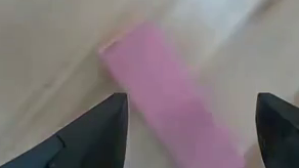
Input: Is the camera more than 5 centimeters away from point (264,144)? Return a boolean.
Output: True
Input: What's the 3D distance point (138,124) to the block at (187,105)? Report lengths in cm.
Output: They're about 2.2 centimeters apart.
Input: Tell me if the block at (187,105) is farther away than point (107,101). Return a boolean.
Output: True
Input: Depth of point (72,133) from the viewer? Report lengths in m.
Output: I'd say 0.077 meters.
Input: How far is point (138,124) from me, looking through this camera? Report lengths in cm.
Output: Depth: 14.3 centimeters.
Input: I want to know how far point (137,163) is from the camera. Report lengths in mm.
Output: About 145 millimeters from the camera.
